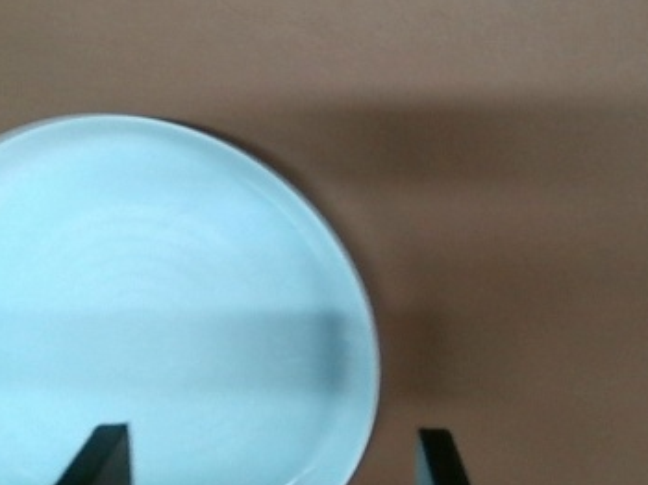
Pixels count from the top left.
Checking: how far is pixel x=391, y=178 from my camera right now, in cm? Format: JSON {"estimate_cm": 25.6}
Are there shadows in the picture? Yes, there are.
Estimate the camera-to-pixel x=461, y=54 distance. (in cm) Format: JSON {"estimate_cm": 24.2}
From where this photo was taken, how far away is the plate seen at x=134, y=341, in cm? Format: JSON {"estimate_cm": 28.3}
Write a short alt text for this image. A pale blue round plate sits on a plain brown surface, with two dark gripper tips at the bottom edge.
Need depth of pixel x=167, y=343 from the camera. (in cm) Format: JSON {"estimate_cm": 28.1}
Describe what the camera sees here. A smooth, light blue plate lies on a brown surface and is cut off by the left and bottom edges of the view. Two dark gripper tips poke up from the bottom, and soft shadows fall across the plate and the surface. Nothing is on the part of the plate that can be seen.
